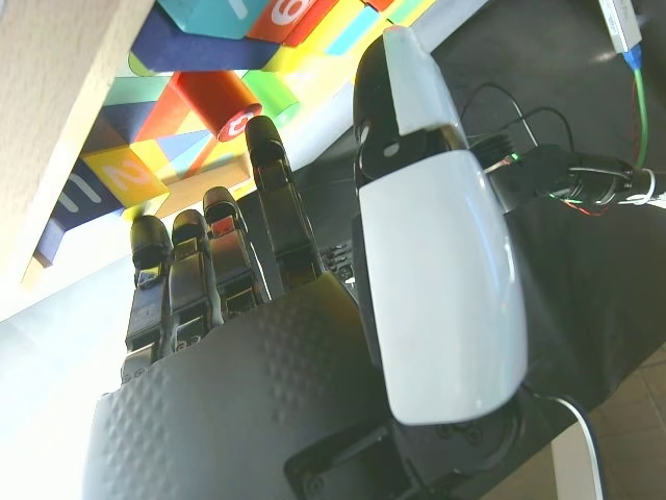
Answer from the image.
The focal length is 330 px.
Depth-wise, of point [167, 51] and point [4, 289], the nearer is point [167, 51].
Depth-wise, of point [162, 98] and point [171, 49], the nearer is point [171, 49].
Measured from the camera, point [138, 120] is 16 centimeters away.
